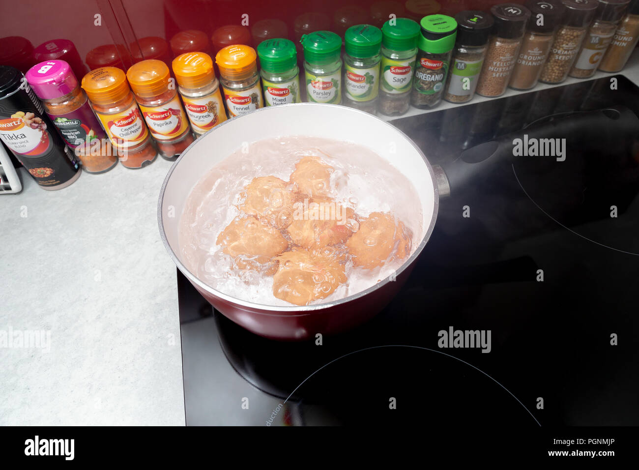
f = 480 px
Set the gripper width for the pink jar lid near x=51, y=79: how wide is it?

That'd be about 4.5 centimetres.

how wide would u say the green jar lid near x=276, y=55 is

3.6 centimetres or so.

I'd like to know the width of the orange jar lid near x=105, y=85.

I'd say 4.1 centimetres.

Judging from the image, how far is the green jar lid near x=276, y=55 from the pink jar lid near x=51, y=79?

They're about 19.6 centimetres apart.

